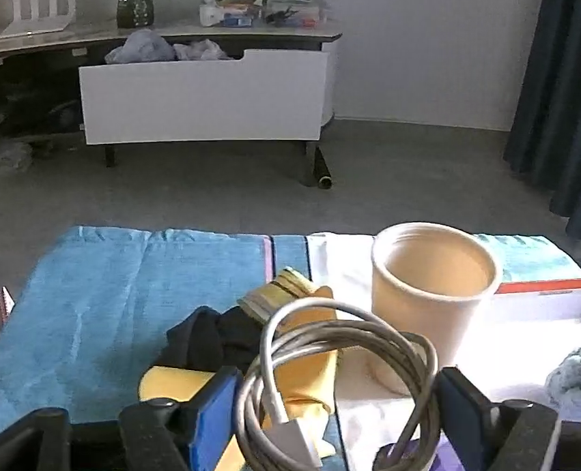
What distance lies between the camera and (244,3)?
3.698 ft

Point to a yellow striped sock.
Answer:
[288,296]

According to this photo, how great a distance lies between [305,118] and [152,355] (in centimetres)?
83.6

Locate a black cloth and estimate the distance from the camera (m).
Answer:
(213, 337), 0.308 m

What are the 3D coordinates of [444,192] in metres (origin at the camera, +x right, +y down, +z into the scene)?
(0.402, -0.116, 1.290)

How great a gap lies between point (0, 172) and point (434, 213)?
3.851ft

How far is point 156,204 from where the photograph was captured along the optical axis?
46.27 inches

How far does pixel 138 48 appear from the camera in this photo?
975mm

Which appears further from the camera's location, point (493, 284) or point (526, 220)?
point (526, 220)

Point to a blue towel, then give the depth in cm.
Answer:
(104, 309), 37.0 cm

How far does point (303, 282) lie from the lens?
0.994 feet

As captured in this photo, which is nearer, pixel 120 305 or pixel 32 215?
pixel 120 305

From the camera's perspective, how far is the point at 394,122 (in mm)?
1541

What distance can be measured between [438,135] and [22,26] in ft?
4.16

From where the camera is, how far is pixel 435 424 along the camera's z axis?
4.46 inches

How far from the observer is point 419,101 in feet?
4.95

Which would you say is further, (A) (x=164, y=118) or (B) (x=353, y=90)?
(B) (x=353, y=90)

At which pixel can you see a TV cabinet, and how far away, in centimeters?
[206,98], 102.8 centimeters

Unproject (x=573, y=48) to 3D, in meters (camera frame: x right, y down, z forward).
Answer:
(0.709, -0.496, 1.096)

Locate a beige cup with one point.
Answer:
(435, 289)

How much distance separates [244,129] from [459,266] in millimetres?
841

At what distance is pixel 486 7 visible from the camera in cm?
131.8
